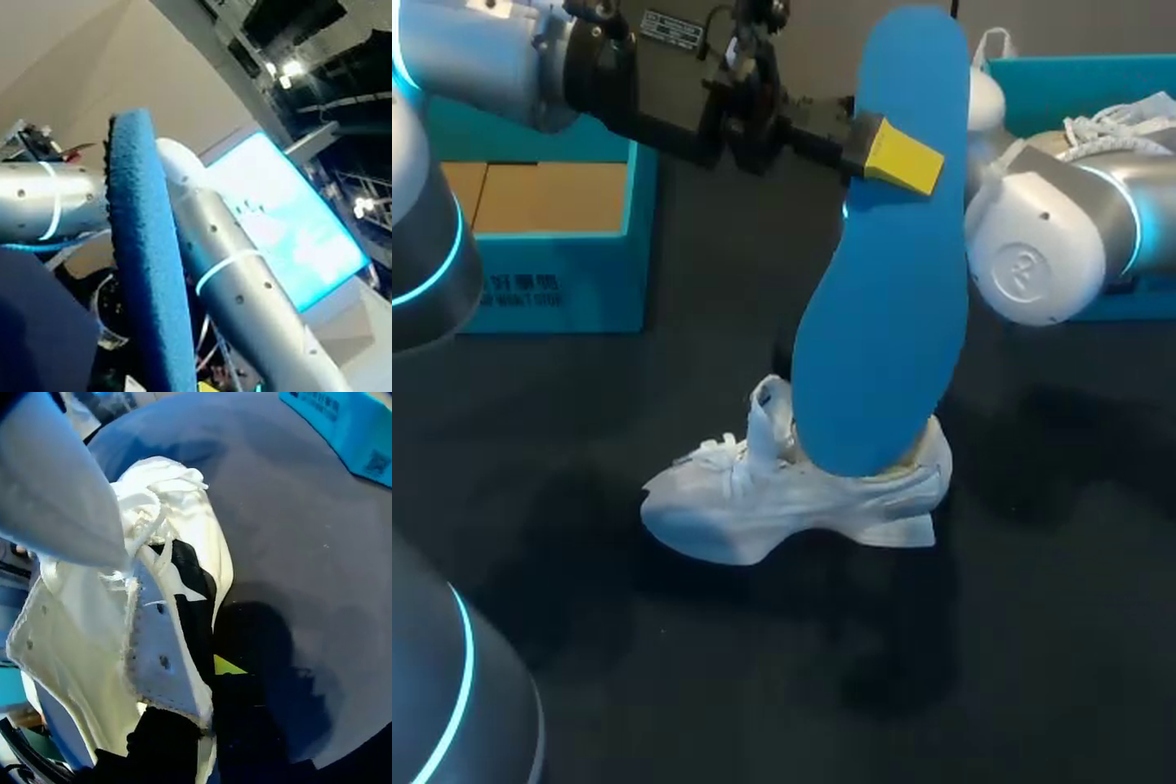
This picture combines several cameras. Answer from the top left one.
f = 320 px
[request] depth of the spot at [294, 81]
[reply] 6.00 meters
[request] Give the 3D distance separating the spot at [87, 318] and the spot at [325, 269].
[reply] 1.20 meters
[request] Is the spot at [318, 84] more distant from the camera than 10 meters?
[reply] No
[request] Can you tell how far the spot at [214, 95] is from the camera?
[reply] 2.24 meters
